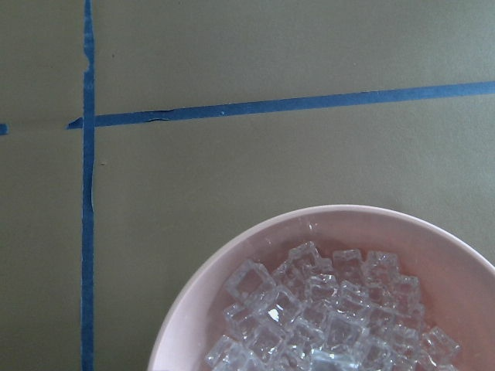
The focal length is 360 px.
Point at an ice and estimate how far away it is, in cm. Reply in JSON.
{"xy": [250, 282], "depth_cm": 23.9}
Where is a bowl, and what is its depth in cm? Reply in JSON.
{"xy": [456, 276], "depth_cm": 20.1}
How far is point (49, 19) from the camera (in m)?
0.322
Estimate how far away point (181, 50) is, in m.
0.311
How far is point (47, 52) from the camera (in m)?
0.317
